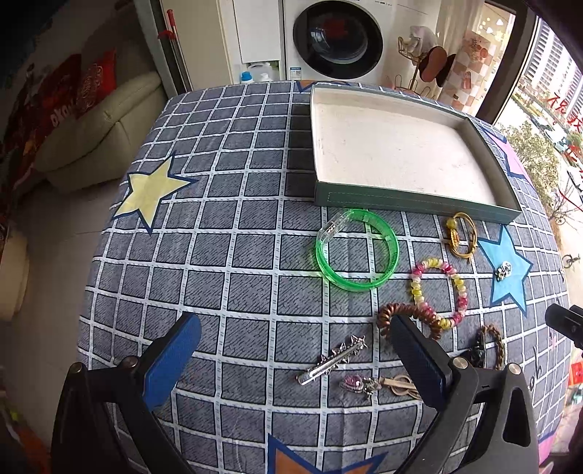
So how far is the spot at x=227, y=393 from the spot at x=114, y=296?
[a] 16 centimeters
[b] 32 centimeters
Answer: [a]
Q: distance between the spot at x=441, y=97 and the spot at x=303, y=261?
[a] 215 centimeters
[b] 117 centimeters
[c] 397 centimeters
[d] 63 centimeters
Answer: [b]
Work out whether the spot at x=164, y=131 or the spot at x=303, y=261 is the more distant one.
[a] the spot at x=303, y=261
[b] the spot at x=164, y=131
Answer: [b]
